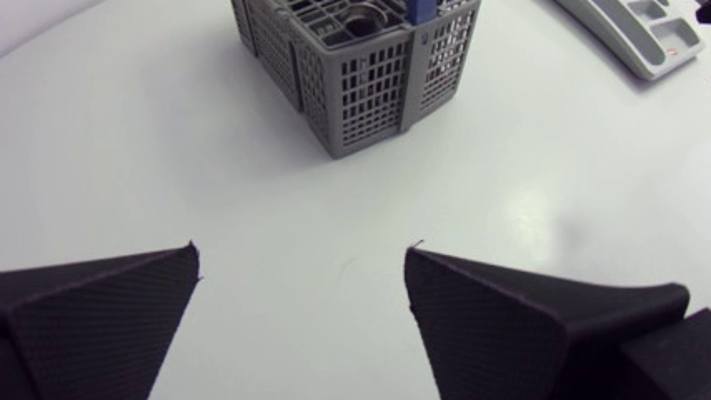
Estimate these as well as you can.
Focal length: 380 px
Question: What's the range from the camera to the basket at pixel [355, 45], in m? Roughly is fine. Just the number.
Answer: 0.22

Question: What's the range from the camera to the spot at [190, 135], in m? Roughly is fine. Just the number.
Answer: 0.33

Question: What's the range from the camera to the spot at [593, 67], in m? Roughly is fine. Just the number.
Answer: 0.39

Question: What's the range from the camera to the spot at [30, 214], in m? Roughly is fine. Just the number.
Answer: 0.28

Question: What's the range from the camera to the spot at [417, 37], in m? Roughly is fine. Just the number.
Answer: 0.23

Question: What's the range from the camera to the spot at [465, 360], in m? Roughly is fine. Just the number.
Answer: 0.07

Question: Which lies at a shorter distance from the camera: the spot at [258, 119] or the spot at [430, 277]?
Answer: spot at [430, 277]

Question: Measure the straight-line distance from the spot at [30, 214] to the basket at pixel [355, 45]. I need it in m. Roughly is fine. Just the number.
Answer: 0.36

